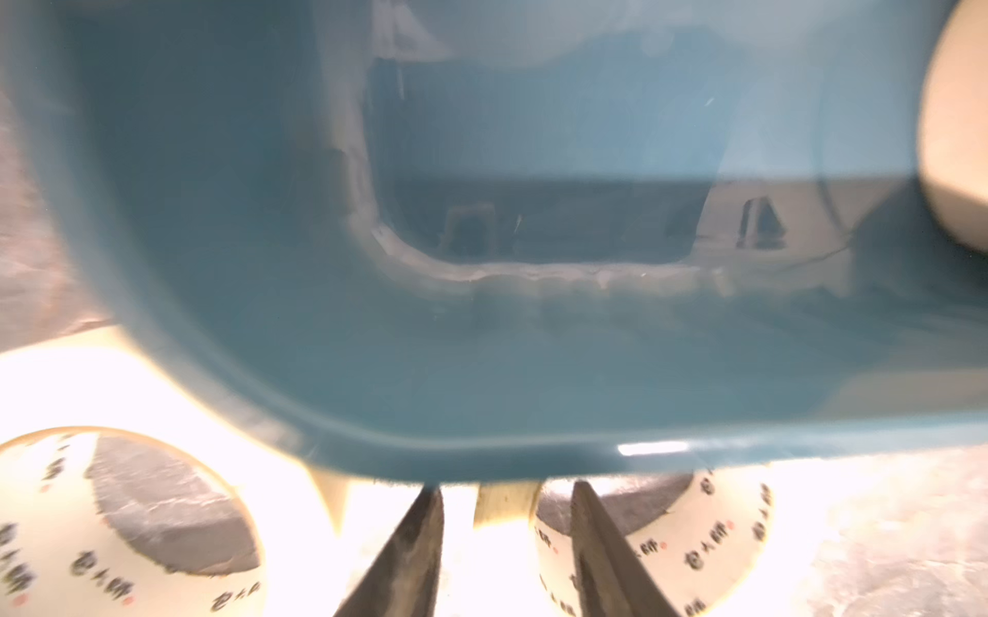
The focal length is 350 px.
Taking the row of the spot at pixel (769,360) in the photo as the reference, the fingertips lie below it.
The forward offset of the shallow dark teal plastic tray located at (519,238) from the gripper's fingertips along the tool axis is 0.054 m.
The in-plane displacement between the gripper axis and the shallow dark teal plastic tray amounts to 0.006 m to the right and 0.053 m up.
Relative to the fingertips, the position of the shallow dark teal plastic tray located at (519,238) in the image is higher.
